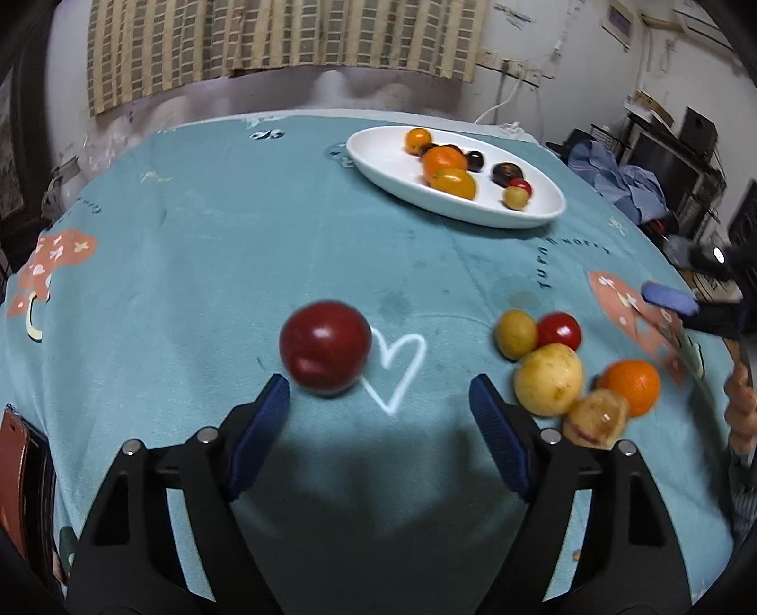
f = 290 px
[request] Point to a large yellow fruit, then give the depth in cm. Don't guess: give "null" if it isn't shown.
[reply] column 549, row 379, 11.6 centimetres
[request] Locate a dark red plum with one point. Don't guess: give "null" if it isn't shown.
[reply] column 325, row 347
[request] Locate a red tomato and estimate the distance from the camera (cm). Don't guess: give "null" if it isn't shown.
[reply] column 559, row 331, 14.4 centimetres
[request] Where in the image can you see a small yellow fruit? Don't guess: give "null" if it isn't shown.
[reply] column 516, row 334
